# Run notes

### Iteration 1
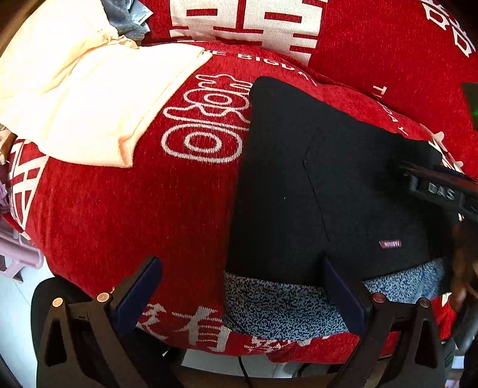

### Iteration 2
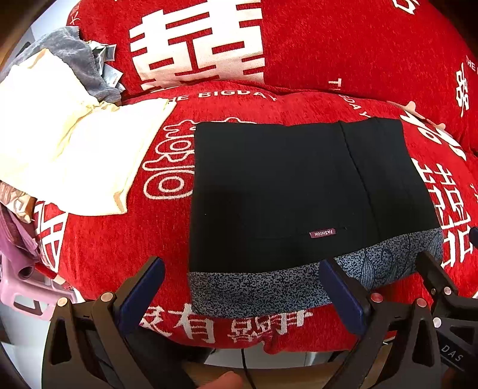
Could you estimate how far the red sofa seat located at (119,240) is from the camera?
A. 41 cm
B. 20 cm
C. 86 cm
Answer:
B
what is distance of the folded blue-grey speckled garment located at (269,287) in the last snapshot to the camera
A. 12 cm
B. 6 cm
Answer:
A
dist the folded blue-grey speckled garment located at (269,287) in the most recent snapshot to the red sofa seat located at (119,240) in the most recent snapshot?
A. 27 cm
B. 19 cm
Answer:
B
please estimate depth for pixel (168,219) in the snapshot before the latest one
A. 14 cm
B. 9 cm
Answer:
A
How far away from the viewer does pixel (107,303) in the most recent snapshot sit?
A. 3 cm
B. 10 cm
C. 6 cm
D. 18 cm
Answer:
C
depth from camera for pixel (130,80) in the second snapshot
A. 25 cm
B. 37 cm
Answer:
B
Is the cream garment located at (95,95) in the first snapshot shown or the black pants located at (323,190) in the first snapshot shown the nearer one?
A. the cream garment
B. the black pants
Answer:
B
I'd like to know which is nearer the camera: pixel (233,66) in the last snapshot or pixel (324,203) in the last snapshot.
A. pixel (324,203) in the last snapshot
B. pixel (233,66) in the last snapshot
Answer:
A
